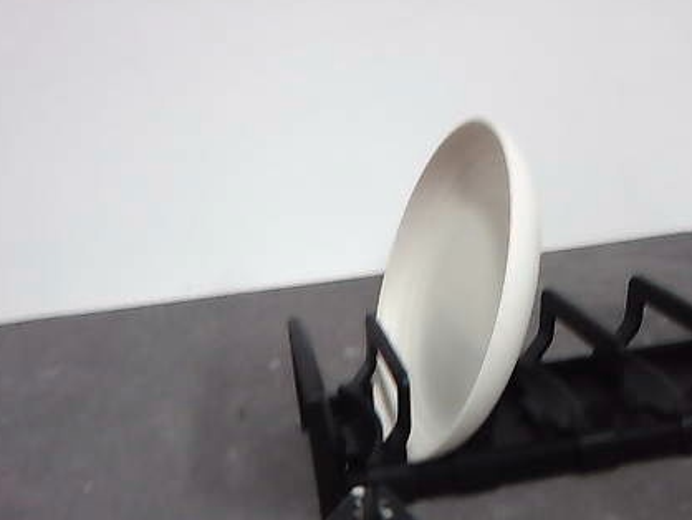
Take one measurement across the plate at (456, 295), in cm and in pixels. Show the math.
Real size ≈ 17.8 cm
Edge pixels: (416, 460), (498, 131)
Size in pixels = √((498 − 416)² + (460 − 131)²) = 339 px
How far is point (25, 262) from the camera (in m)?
0.722
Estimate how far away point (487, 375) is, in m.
0.343
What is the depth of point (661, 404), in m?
0.458
